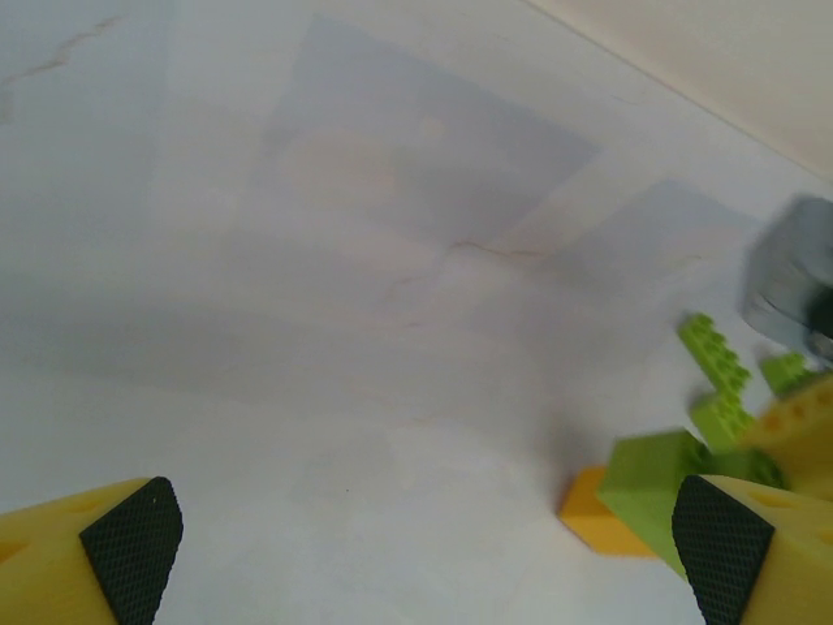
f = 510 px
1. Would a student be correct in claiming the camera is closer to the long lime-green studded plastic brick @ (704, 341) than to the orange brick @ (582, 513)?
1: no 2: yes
1: no
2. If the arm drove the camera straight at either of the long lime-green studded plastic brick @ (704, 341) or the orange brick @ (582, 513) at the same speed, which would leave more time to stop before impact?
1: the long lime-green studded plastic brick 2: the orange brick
1: the long lime-green studded plastic brick
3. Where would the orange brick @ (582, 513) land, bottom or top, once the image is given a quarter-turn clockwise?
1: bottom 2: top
1: bottom
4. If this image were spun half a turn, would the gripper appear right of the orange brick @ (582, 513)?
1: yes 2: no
1: yes
